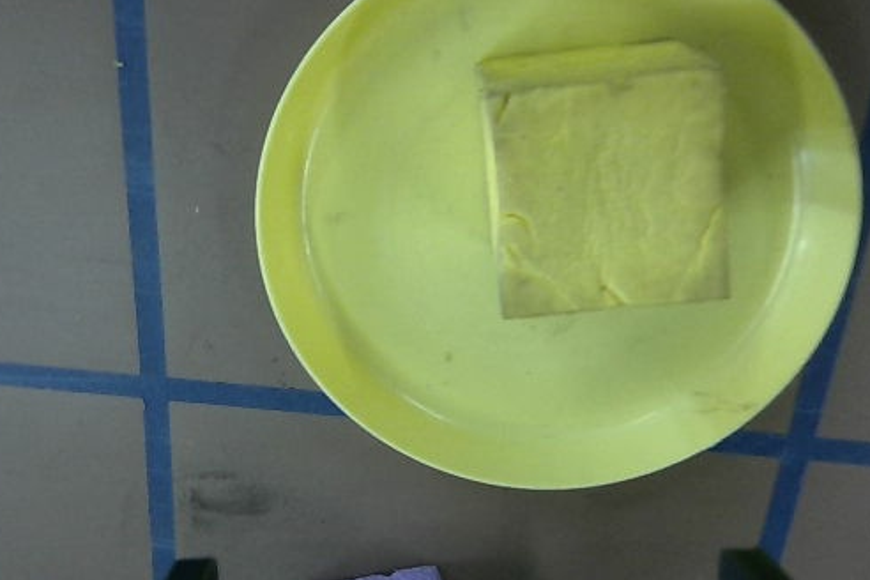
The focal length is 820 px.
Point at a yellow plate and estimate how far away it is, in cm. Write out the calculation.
Position in the image: (372, 193)
Endpoints: (257, 205), (860, 205)
Span in pixels = 860 − 257 = 603 px
Real span ≈ 18.4 cm
Depth = focal length × real span / span in pixels = 820 × 18.4 / 603 = 25.0 cm
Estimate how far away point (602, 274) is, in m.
0.212
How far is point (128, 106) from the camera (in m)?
0.268
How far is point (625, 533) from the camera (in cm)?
31.4
